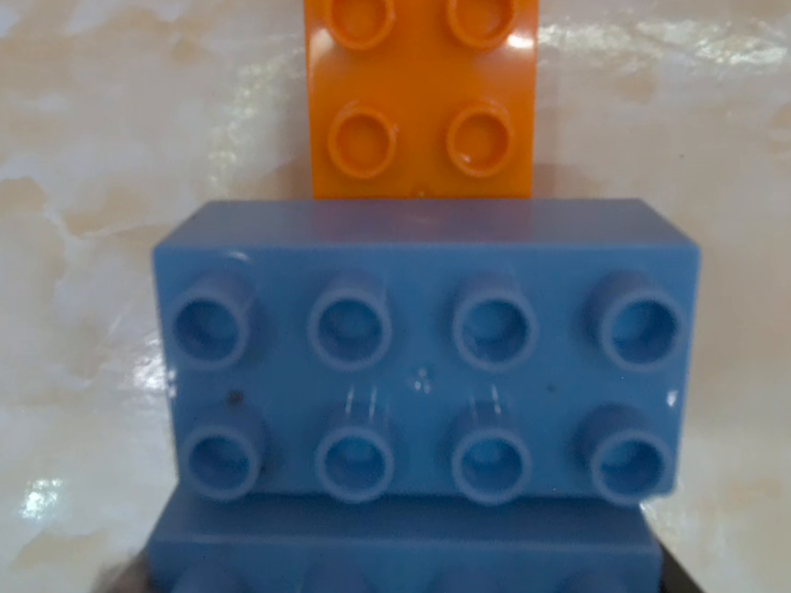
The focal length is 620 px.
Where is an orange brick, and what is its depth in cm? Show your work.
Position in the image: (418, 17)
Endpoints: (307, 72), (535, 71)
Span in the image = √((535 − 307)² + (72 − 71)²) = 228 px
Real span ≈ 3.1 cm
Depth = focal length × real span / span in the image = 620 × 3.1 / 228 = 8.4 cm
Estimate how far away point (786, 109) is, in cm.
10.5
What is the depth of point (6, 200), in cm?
11.2
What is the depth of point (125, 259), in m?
0.11
